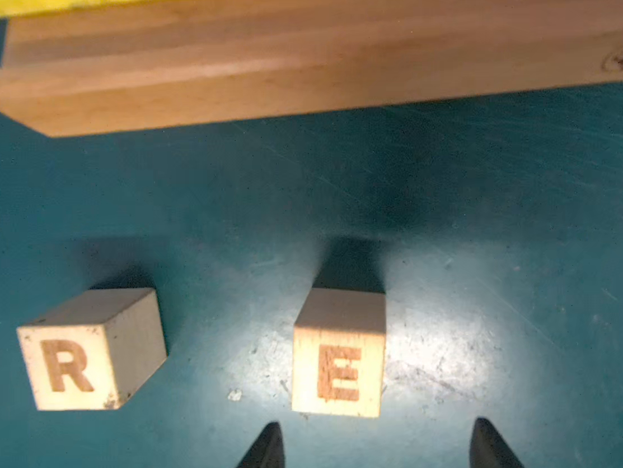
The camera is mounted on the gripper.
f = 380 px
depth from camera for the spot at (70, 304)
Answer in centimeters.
Approximately 15.2 cm.
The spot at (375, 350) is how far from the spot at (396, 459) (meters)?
Roughly 0.070 m in a straight line.
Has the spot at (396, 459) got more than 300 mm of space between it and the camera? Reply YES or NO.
NO
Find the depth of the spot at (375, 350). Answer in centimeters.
11.9 cm or so.
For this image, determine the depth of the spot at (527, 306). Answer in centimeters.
Its depth is about 13.5 cm.
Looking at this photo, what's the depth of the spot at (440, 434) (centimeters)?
Somewhere near 15.2 cm.
